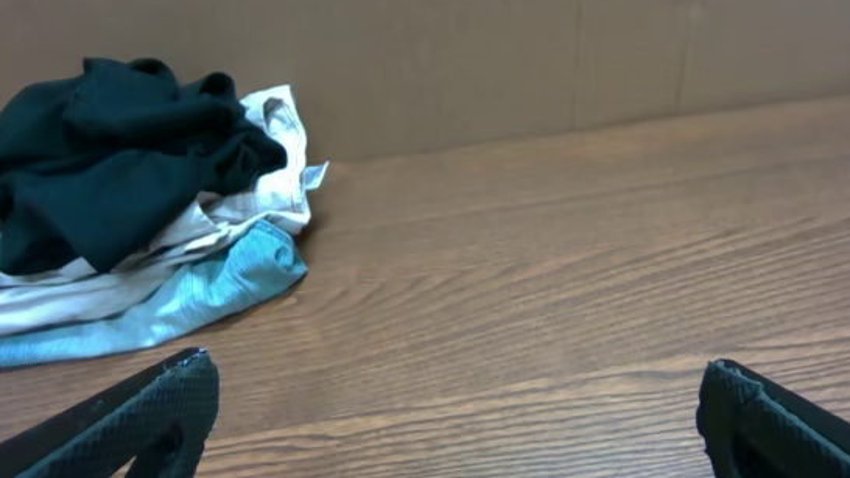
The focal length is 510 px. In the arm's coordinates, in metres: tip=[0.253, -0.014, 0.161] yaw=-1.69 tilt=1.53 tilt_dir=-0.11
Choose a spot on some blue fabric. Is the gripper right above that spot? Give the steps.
Blue fabric: pixel (217, 285)
Spot straight below the gripper: below the image
Error right in the image ≈ -0.185 m
Error up in the image ≈ 0.220 m
Image right, in the arm's axes = (cos(yaw), sin(yaw)) = (cos(-1.69), sin(-1.69)) = (-0.119, -0.993)
Image up, in the arm's axes = (-sin(yaw), cos(yaw)) = (0.993, -0.119)
Move = error right · image right + error up · image up = -0.185 · (-0.119, -0.993) + 0.220 · (0.993, -0.119) = (0.240, 0.158) m
New position = tip + move = (0.253, -0.014) + (0.240, 0.158) = (0.493, 0.144) m
Distance to move = √(0.240² + 0.158²) = 0.287 m
Lined up (within 0.02 m)? 0.287 ≥ 0.02, so no
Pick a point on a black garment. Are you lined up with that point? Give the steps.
Black garment: pixel (109, 142)
Spot straight below the gripper: below the image
Error right in the image ≈ -0.248 m
Error up in the image ≈ 0.256 m
Image right, in the arm's axes = (cos(yaw), sin(yaw)) = (cos(-1.69), sin(-1.69)) = (-0.119, -0.993)
Image up, in the arm's axes = (-sin(yaw), cos(yaw)) = (0.993, -0.119)
Move = error right · image right + error up · image up = -0.248 · (-0.119, -0.993) + 0.256 · (0.993, -0.119) = (0.284, 0.216) m
New position = tip + move = (0.253, -0.014) + (0.284, 0.216) = (0.537, 0.202) m
Distance to move = √(0.284² + 0.216²) = 0.357 m
Lined up (within 0.02 m)? 0.357 ≥ 0.02, so no
